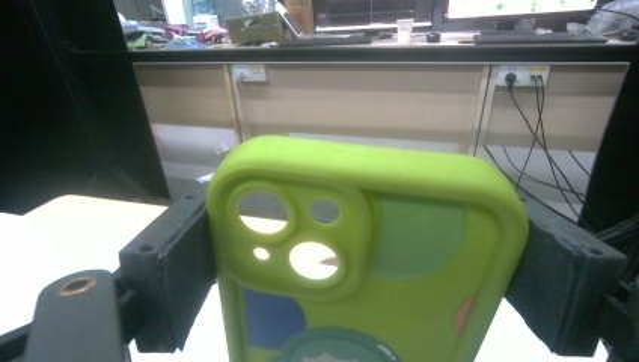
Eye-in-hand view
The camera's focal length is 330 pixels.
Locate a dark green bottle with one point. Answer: not in this picture
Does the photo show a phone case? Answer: yes
